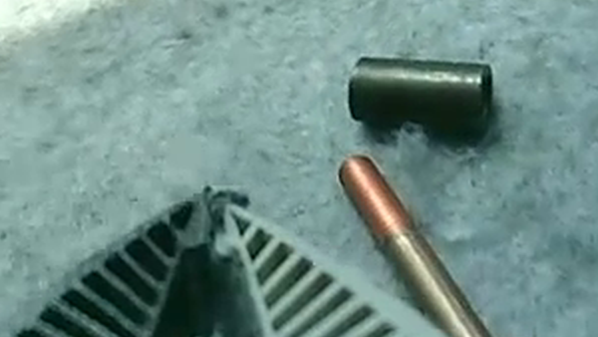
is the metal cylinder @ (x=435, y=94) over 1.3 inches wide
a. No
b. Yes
a. No
